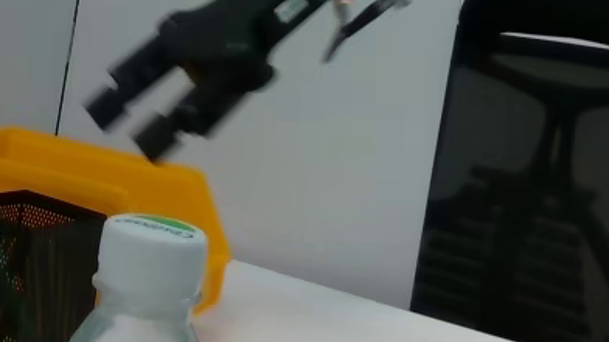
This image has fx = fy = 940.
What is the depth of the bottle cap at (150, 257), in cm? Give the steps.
Physical size ~ 3.1 cm
Edge pixels: (99, 247), (204, 268)
Apparent size = sqrt((204 - 99)**2 + (268 - 247)**2) = 107 px
Depth = focal length * physical size / apparent size = 940 * 3.1 / 107 = 27.2 cm
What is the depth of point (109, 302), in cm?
27.5
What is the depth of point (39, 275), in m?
0.535
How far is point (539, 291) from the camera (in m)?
1.613
